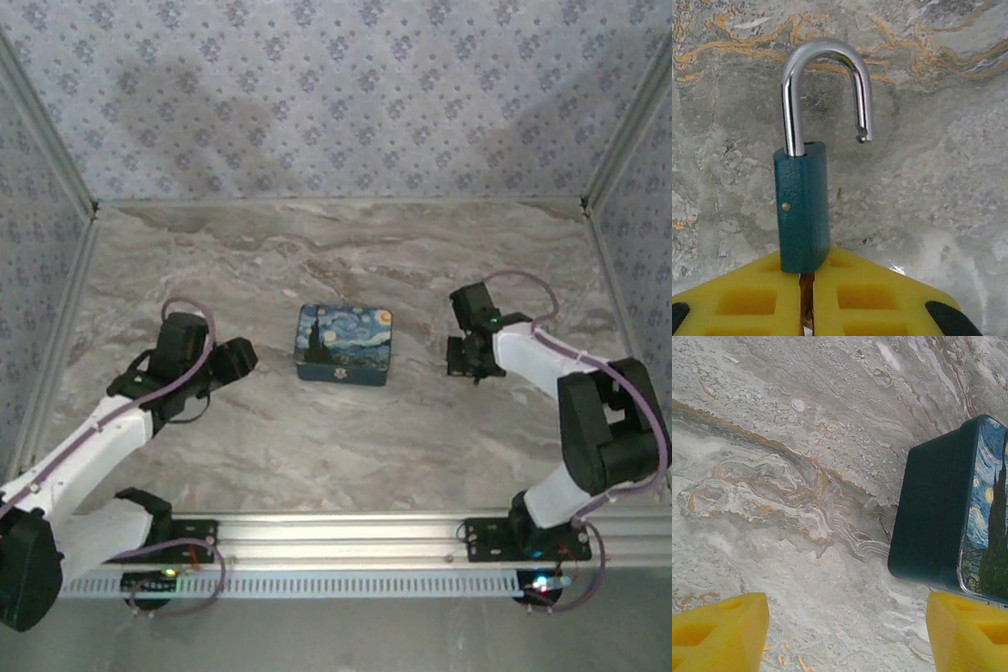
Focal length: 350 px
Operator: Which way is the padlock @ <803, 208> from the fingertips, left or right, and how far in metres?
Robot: 0.001 m left
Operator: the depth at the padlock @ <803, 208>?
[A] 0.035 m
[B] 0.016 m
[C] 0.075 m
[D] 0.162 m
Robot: C
